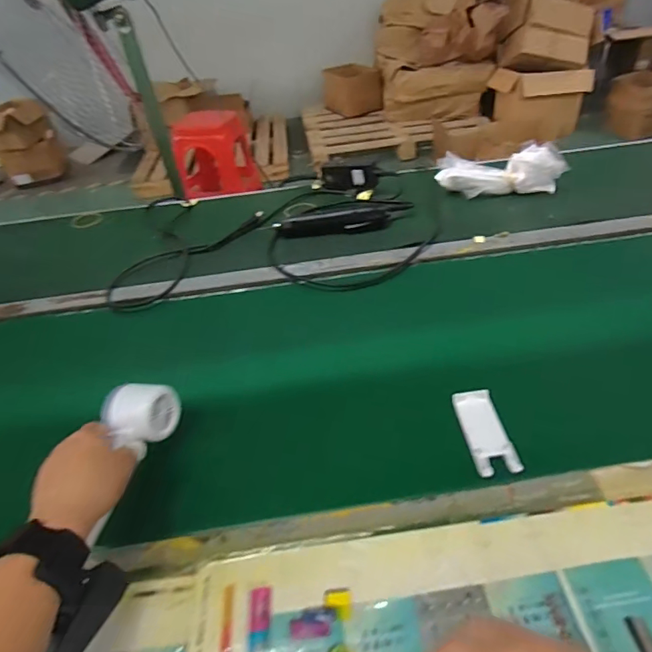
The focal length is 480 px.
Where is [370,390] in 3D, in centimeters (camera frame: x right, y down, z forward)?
(7.2, 10.0, 76.8)

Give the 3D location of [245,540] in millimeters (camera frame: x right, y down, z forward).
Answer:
(-72, 194, 453)

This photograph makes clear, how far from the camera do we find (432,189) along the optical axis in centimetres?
92.4

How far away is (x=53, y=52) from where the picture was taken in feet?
3.888

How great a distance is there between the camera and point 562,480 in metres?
0.458

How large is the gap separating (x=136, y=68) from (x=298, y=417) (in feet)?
3.449

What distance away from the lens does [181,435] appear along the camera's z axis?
60.7 cm

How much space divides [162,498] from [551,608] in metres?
0.426

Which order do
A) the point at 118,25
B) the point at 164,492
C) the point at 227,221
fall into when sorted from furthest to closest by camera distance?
the point at 118,25 > the point at 227,221 > the point at 164,492

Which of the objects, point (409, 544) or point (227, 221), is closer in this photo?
point (409, 544)

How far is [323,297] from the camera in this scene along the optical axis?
0.721 metres

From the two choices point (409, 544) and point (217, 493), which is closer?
point (409, 544)

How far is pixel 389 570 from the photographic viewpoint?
408mm

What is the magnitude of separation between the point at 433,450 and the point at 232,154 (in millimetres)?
2066

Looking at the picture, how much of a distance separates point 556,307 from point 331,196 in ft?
1.625

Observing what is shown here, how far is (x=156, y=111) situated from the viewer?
1303 mm

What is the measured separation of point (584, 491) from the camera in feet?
1.451

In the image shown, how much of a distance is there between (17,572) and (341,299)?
50.8cm

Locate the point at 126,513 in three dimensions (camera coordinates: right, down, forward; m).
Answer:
(-0.219, 0.207, 0.556)

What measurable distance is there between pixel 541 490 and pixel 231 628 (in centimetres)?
29.4

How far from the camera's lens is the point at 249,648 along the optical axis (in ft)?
1.259

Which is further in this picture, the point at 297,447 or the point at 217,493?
the point at 297,447

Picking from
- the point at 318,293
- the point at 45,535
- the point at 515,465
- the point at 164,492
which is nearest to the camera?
the point at 45,535
